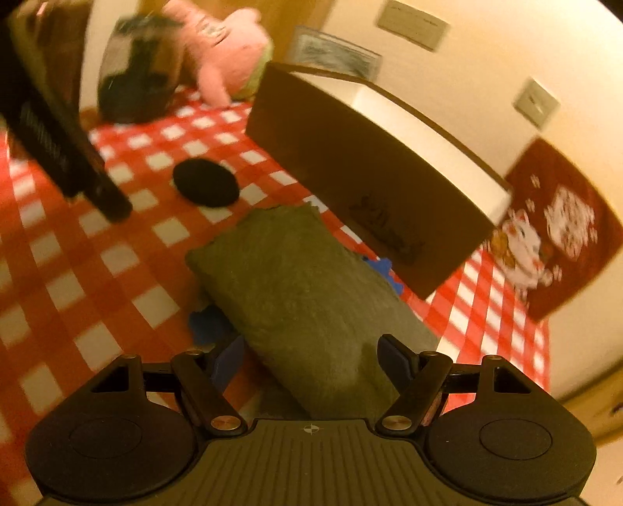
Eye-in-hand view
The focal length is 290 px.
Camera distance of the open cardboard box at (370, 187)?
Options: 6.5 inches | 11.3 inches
11.3 inches
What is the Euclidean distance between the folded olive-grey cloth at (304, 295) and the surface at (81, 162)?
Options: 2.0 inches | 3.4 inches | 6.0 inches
6.0 inches
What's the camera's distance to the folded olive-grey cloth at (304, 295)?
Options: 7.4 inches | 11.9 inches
7.4 inches
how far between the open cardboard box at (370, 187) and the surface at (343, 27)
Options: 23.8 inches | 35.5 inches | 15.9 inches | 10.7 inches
23.8 inches
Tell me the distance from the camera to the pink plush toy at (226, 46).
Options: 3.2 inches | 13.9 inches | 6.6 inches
13.9 inches
